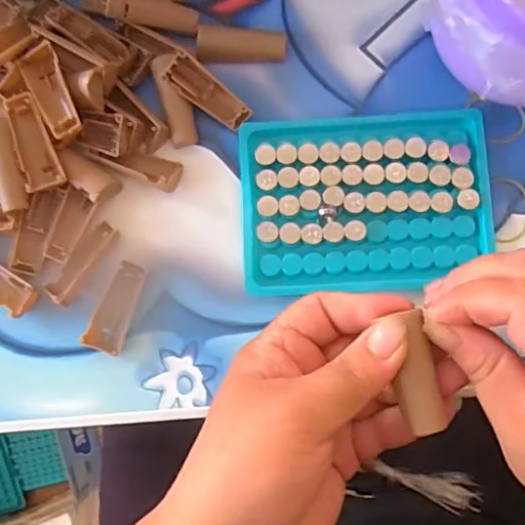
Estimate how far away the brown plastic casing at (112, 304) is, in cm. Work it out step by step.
Edge pixels: (140, 266), (98, 350)
Real size: about 5.1 cm
Size in the image = sqrt((140 - 98)^2 + (350 - 266)^2) = 94 px
Focal length: about 550 px
Distance = focal length * real size / size in the image = 550 * 5.1 / 94 = 29.8 cm
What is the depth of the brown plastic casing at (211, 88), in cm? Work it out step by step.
Edge pixels: (172, 54), (246, 121)
Real size: about 5.4 cm
Size in the image = sqrt((246 - 172)^2 + (121 - 54)^2) = 100 px
Distance = focal length * real size / size in the image = 550 * 5.4 / 100 = 29.7 cm
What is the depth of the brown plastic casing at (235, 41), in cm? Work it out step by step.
Edge pixels: (196, 42), (287, 47)
Real size: about 5.1 cm
Size in the image = sqrt((287 - 196)^2 + (47 - 42)^2) = 91 px
Distance = focal length * real size / size in the image = 550 * 5.1 / 91 = 30.8 cm
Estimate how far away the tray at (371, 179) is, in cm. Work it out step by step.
Edge pixels: (242, 201), (492, 201)
Real size: about 13.5 cm
Size in the image = 492 - 242 = 250 px
Distance = focal length * real size / size in the image = 550 * 13.5 / 250 = 29.7 cm
